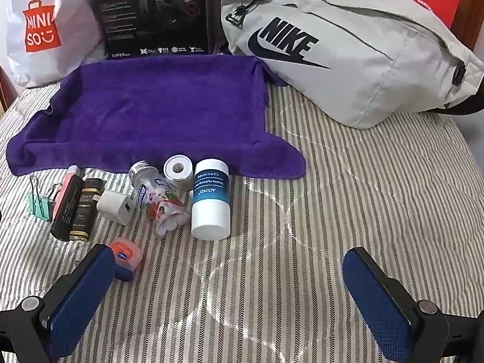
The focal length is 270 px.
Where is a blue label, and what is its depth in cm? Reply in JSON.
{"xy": [210, 183], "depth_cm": 25.2}
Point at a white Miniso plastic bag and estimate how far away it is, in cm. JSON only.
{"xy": [51, 22], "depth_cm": 33.5}
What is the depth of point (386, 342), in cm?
6.3
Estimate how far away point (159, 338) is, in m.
0.19
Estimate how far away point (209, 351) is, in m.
0.18
